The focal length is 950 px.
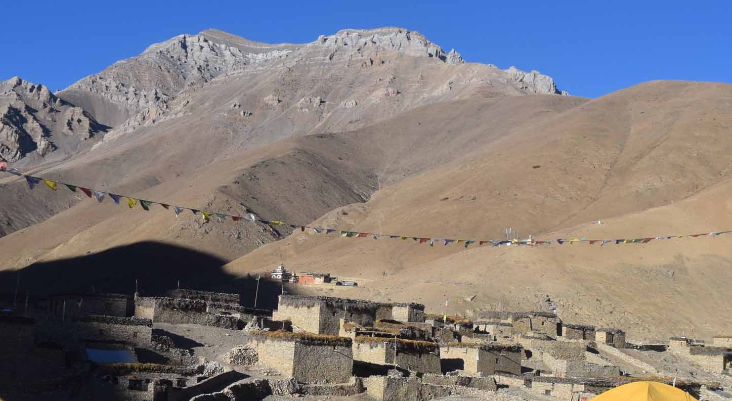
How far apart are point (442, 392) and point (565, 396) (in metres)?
3.48

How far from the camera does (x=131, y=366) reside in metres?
25.3

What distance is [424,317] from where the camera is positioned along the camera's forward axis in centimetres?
3980

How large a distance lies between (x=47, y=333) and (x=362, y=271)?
36.7m

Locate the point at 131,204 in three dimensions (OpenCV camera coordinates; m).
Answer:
(-5.69, 0.10, 22.82)

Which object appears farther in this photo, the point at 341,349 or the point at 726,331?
the point at 726,331

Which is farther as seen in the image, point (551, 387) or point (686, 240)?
point (686, 240)

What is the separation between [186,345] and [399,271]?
33.3 metres

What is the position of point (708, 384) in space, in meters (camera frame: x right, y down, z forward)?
(12.11, 6.52, 33.77)

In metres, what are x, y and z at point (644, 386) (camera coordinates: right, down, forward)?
(3.99, 2.67, 13.68)

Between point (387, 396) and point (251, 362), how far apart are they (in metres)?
5.17

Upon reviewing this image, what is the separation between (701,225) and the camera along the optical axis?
6920 centimetres

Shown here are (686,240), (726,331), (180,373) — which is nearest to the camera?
(180,373)

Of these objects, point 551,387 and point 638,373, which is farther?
point 638,373

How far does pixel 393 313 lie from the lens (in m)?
39.3

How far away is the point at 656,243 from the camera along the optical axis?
209ft

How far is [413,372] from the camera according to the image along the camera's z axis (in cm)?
2942

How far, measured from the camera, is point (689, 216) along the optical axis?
71295 millimetres

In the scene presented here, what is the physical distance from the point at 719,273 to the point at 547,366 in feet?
103

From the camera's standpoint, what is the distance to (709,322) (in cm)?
5437

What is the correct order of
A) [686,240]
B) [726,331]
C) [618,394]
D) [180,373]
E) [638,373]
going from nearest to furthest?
[618,394]
[180,373]
[638,373]
[726,331]
[686,240]

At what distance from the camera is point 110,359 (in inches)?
1143

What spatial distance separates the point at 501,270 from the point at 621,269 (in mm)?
8507
